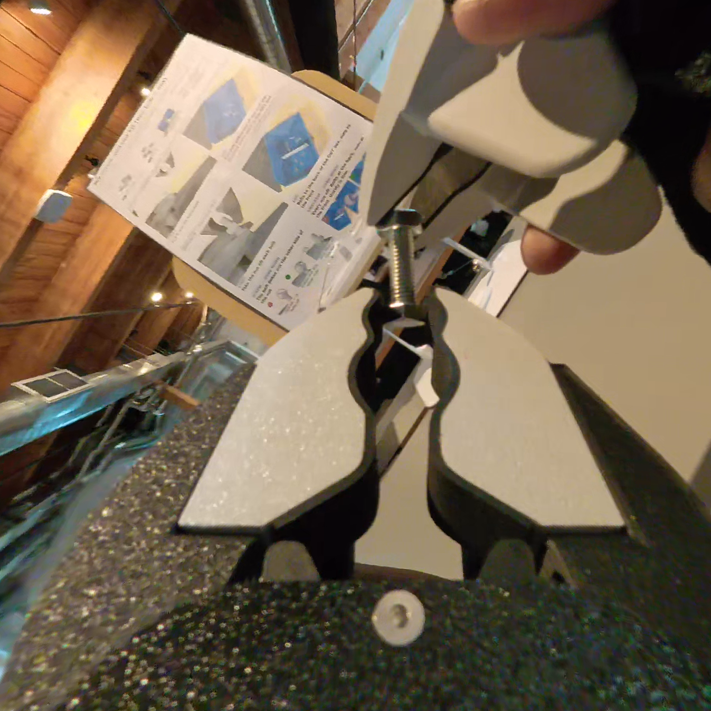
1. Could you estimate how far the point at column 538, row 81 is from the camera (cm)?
About 7.6 cm.
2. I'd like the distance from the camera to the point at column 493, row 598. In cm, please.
About 5.2 cm.
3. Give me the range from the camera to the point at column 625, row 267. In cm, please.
About 25.8 cm.
